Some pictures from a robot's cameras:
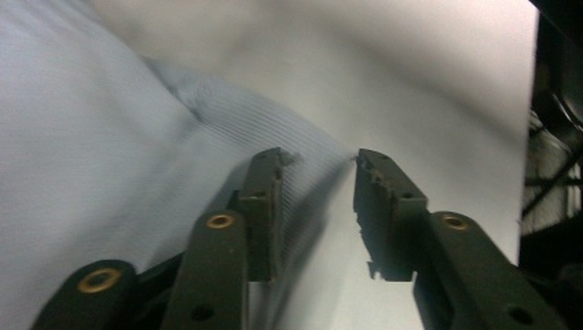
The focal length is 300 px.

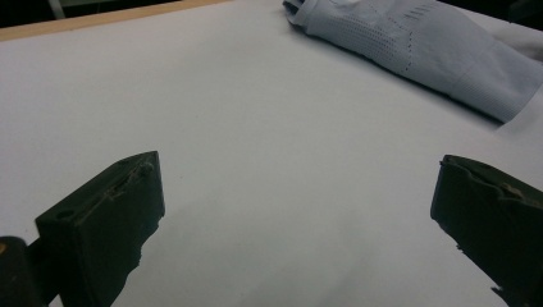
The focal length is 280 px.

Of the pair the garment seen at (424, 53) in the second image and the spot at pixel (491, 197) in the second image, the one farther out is the garment seen at (424, 53) in the second image.
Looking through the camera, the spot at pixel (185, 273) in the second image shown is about 0.14 metres away.
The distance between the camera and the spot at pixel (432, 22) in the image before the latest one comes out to 0.19 metres.
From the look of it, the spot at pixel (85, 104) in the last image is 0.22 metres from the camera.
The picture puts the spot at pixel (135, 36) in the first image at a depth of 0.14 metres.
